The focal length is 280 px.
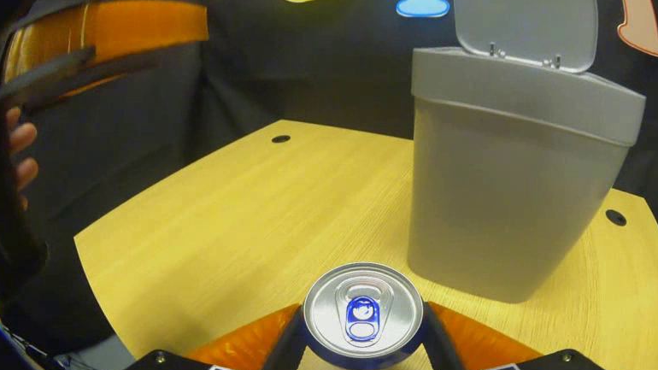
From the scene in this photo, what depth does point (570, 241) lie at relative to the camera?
167 mm

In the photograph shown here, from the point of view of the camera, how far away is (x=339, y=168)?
0.564 meters

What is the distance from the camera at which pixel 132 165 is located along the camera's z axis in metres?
0.926

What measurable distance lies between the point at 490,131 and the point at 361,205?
0.293 m

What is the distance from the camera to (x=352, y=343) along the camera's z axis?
10.8 centimetres

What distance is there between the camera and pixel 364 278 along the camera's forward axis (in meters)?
0.135

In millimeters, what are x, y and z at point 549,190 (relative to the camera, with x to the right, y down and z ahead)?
(172, 3, 163)

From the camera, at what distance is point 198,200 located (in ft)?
1.634

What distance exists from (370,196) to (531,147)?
324 millimetres

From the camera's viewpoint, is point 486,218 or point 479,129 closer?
point 479,129

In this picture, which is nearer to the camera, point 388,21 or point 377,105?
point 388,21

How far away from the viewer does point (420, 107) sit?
213 mm

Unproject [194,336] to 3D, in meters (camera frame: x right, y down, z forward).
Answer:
(-0.167, 0.198, 0.247)

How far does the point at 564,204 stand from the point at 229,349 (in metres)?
0.251

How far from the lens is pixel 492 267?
23.4 cm

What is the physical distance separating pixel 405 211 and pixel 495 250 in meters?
0.204

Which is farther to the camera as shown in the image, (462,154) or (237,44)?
(237,44)

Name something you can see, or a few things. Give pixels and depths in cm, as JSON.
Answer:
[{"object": "pop can", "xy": [363, 314], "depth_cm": 11.9}, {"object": "wooden table", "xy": [223, 237], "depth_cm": 40.3}, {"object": "grey garbage bin", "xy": [506, 177], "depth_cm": 18.4}]
